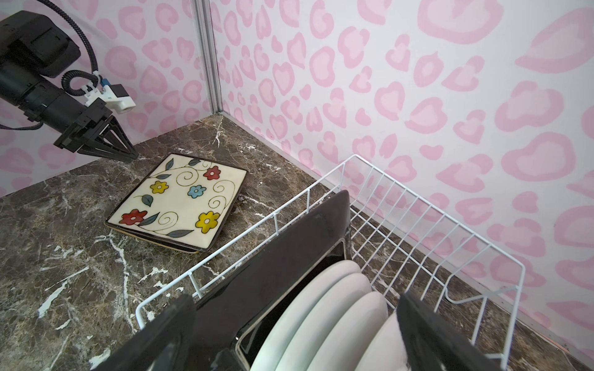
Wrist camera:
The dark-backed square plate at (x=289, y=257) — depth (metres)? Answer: roughly 0.191 m
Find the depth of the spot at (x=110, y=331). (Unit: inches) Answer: roughly 12.1 in
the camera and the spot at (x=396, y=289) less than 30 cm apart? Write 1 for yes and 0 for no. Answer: 0
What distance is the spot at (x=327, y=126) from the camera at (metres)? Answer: roughly 0.515 m
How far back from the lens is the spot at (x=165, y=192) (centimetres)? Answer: roughly 44.8 cm
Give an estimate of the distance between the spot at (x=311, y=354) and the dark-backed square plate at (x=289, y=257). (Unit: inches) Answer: roughly 2.9 in
